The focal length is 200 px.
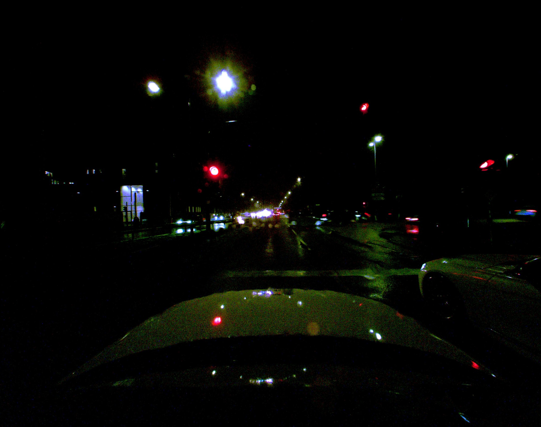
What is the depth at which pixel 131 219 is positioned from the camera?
2840 centimetres

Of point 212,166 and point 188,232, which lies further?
point 188,232

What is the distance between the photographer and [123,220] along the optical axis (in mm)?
32351

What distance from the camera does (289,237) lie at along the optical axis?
12.6 metres

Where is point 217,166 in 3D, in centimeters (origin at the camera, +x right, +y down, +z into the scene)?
(-252, -200, 892)

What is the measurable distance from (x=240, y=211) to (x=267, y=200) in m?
11.0

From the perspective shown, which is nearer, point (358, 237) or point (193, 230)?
point (358, 237)

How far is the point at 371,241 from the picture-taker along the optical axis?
9.95 m

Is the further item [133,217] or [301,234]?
[133,217]

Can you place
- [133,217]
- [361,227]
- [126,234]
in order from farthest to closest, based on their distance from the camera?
[133,217]
[361,227]
[126,234]

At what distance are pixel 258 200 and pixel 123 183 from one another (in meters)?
28.8

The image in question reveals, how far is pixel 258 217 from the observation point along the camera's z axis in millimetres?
42297

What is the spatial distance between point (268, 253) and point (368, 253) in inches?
143

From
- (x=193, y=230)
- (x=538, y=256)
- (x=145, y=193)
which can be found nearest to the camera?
(x=538, y=256)

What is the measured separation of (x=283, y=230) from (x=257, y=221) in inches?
973

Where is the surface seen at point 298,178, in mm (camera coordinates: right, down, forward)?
(6416, -8811, 53229)

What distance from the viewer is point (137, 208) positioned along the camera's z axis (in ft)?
94.0

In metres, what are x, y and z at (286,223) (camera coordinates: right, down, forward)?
(1.42, 1.20, 22.63)

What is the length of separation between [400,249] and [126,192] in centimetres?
3248

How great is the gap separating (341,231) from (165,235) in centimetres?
1196

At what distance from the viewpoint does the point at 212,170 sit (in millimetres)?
8782

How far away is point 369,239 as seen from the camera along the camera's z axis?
1097 centimetres

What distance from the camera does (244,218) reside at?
1900 cm
